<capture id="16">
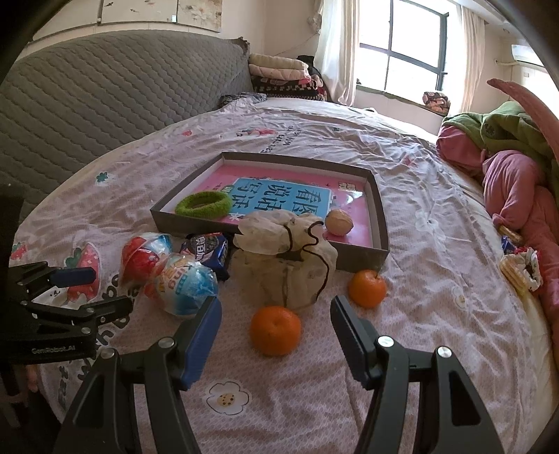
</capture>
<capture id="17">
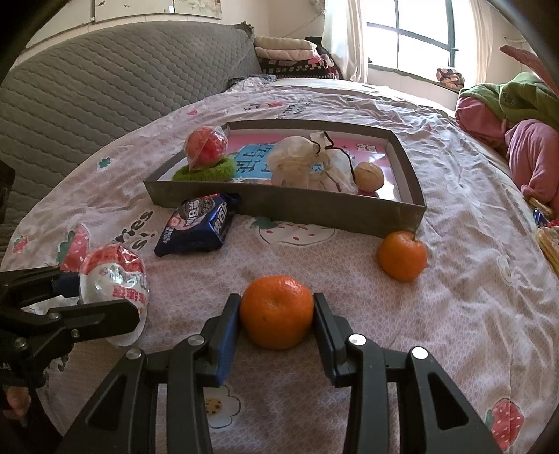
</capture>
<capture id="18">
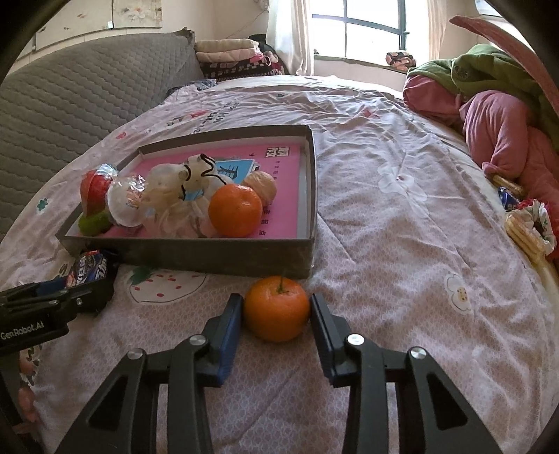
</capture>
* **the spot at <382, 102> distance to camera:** 49.1 cm
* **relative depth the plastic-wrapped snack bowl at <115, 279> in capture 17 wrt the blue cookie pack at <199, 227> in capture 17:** -6.2 cm
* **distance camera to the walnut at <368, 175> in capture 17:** 19.1 cm
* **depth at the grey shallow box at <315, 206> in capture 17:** 17.5 cm
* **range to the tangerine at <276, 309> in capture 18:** 10.6 cm
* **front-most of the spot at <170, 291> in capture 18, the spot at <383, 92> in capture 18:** the spot at <170, 291> in capture 18
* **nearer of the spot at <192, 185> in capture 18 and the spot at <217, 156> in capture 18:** the spot at <192, 185> in capture 18
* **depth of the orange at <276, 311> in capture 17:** 9.8 cm
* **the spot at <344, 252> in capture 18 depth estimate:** 15.8 cm
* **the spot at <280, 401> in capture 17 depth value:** 9.1 cm
